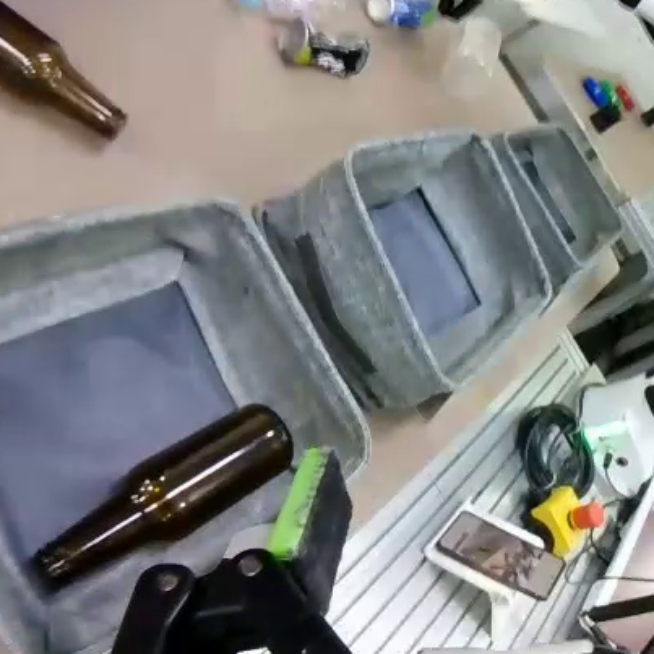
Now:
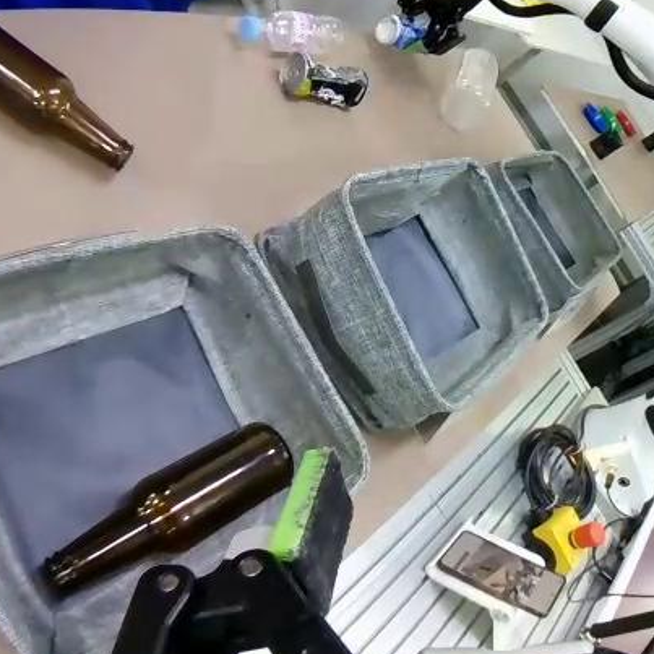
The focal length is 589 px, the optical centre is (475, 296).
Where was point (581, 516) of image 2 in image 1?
[580, 497]
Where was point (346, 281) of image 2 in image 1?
[347, 256]
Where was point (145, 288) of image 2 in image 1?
[138, 263]
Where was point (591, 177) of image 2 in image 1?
[590, 151]
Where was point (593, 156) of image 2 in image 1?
[592, 130]
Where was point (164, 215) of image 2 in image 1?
[159, 186]
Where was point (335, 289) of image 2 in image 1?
[335, 264]
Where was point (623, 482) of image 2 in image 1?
[621, 462]
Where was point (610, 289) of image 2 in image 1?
[611, 266]
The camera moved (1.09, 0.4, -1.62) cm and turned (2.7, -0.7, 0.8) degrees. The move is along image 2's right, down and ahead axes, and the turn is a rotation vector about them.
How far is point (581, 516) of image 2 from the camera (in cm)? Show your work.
In image 1: (580, 497)
Lens distortion: too large to triangulate
Estimated depth ≈ 90.7 cm
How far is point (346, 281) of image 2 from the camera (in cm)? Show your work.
In image 1: (347, 256)
Lens distortion: small
Corrected for the turn = (347, 256) rotated by (-2.7, 0.7, -0.8) degrees = (354, 286)
Parallax in x = 354 - 346 = 8 px, too small to triangulate
Estimated depth ≈ 47.4 cm
